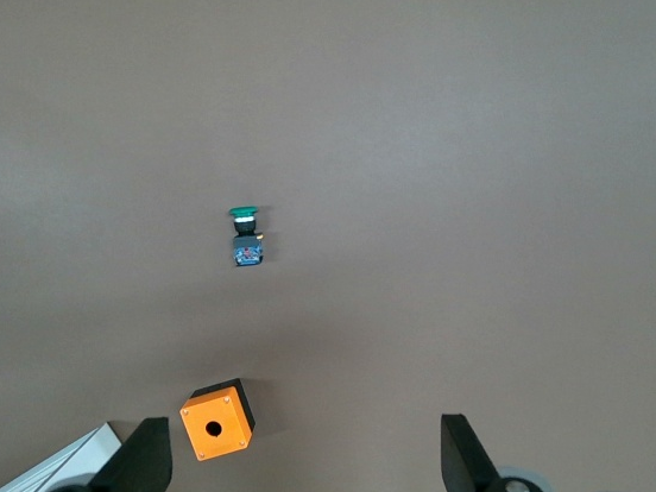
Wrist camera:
What's the camera depth reading for the spot at pixel (x=256, y=330) in millimetres?
Approx. 660 mm.
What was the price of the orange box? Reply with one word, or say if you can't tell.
Unknown
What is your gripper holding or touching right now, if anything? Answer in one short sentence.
My gripper doesn't appear to be holding anything.
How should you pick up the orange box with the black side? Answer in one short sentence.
Line the jaws up with two opposite sides of the box and close them gently.
Please determine how far apart the spot at pixel (x=248, y=196) and the spot at pixel (x=477, y=333) are. Give it in millimetres.
Approx. 375 mm.
In three-dimensional space, how far apart are the spot at pixel (x=416, y=164) and the green-capped button at (x=244, y=232) in millimetres?
Approx. 251 mm.
So how far away from us is the spot at pixel (x=449, y=391) in this picture in millimetres?
Approx. 659 mm.
